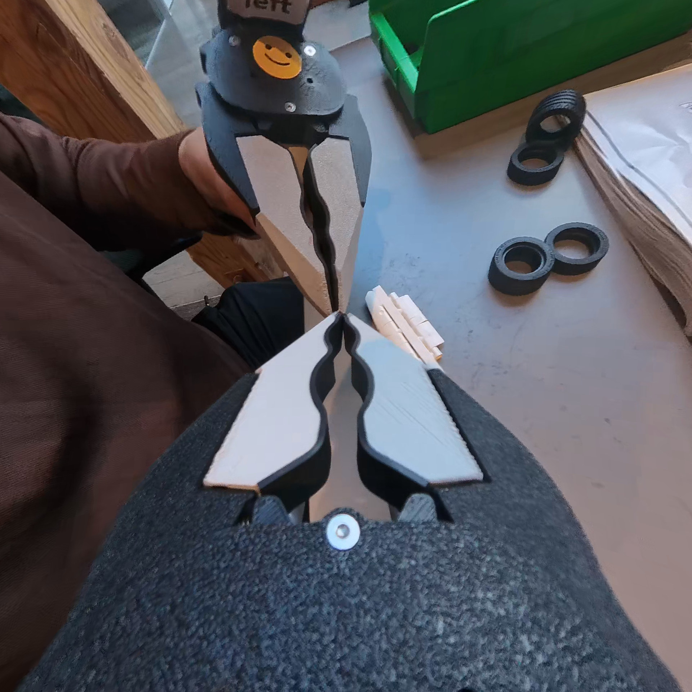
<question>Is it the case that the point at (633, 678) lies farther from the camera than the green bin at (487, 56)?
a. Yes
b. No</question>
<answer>b</answer>
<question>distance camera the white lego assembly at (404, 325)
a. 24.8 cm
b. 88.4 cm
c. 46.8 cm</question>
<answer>a</answer>
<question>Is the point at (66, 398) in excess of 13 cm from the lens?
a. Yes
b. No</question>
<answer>a</answer>
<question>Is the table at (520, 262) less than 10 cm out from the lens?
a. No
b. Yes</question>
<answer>a</answer>
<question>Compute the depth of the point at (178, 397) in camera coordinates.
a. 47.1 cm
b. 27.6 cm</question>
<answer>b</answer>
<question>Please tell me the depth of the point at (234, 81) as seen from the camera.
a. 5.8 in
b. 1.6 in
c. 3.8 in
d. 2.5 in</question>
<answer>a</answer>
